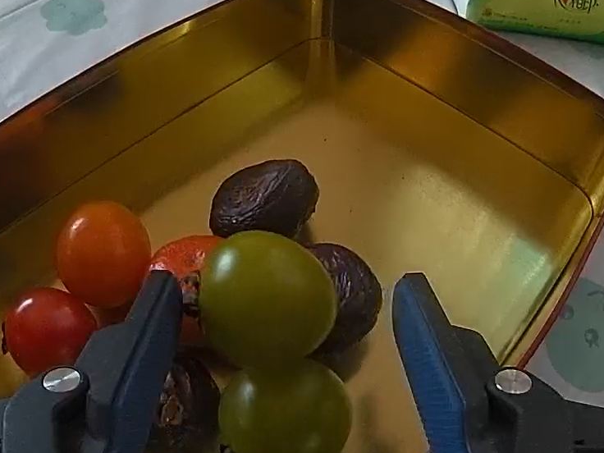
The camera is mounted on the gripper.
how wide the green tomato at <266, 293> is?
3.2 cm
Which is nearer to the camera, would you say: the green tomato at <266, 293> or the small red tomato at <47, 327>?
the green tomato
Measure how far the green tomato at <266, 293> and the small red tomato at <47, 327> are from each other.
7.7 cm
